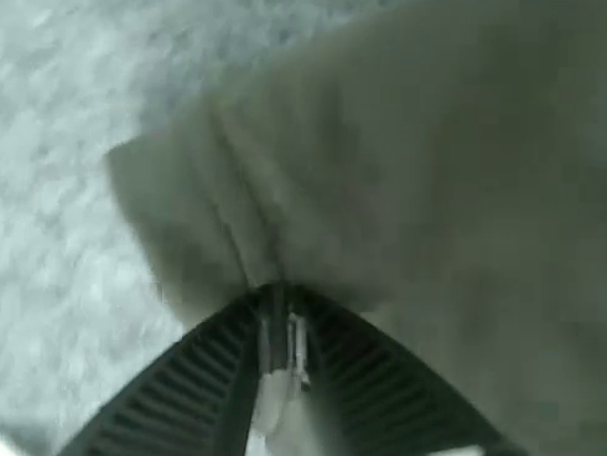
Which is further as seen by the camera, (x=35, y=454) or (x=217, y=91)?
(x=35, y=454)

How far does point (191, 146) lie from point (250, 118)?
1.5cm

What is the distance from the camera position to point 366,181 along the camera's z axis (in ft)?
0.423

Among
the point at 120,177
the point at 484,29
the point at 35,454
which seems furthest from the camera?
the point at 35,454

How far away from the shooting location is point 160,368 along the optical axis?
0.103 meters

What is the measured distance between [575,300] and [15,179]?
0.139m

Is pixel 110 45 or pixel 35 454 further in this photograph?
pixel 35 454

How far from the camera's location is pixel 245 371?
0.109 metres

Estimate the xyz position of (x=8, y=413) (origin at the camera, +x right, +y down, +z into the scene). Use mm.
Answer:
(-83, 52, 162)

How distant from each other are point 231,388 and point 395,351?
0.032 metres

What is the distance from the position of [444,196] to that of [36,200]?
0.100m

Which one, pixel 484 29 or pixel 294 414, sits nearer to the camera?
pixel 484 29

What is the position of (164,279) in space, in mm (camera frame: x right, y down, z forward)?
(-35, 13, 142)

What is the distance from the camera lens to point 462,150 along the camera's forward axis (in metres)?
0.125

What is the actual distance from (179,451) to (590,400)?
10.7 centimetres

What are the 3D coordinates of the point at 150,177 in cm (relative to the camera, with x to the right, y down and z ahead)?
(-3.6, -1.2, 13.2)

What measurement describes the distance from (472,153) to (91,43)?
91 mm

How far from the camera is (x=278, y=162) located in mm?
129

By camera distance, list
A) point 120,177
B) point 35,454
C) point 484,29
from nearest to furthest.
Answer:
point 484,29, point 120,177, point 35,454

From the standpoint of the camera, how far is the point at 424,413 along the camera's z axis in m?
0.090

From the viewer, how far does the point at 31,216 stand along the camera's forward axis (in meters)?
0.143

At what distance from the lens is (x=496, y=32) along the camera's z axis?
11.7 centimetres

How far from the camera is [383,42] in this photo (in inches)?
4.67
